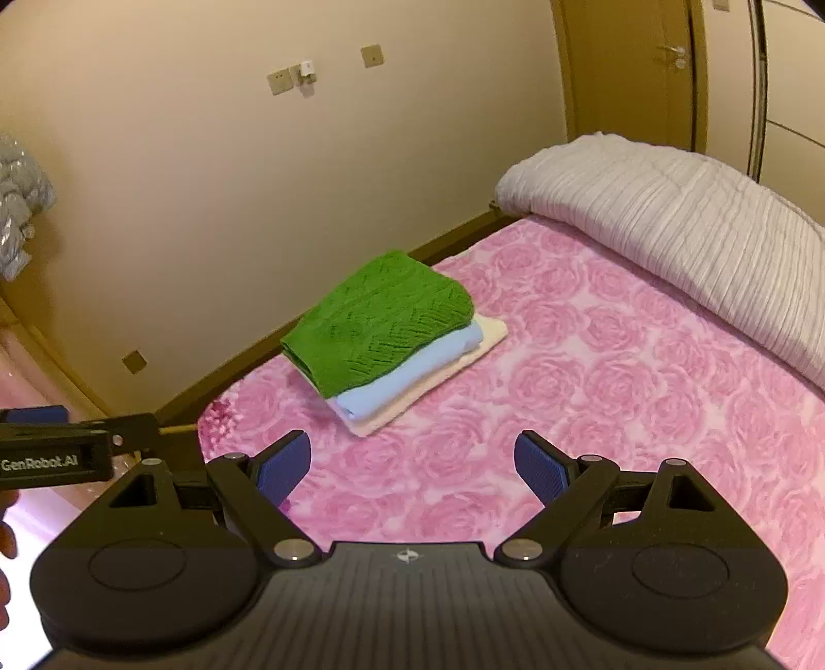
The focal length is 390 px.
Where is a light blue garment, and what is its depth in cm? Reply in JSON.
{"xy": [359, 403], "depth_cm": 53.6}
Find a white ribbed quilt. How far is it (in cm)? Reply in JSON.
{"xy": [677, 213], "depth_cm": 64.9}
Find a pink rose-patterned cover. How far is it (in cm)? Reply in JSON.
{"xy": [608, 361], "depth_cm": 59.9}
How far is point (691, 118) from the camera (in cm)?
124.1
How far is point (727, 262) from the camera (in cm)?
56.1
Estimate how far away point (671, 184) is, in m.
0.698
